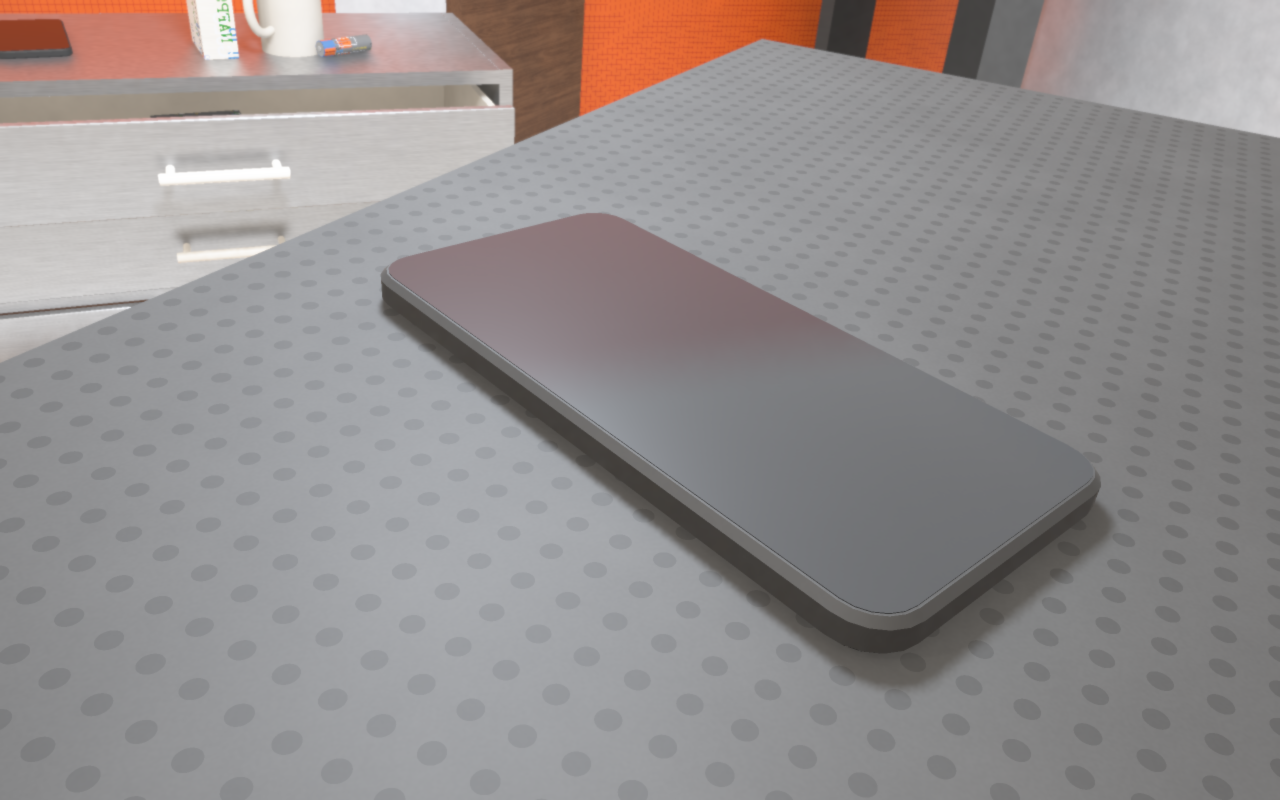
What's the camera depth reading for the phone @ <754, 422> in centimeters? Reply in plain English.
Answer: 19.8cm.
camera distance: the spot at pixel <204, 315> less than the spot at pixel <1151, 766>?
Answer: no
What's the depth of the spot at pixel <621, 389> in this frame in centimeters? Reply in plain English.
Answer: The spot at pixel <621, 389> sits about 20.5cm away.
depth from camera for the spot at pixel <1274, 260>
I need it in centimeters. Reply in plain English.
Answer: 31.8cm from the camera.
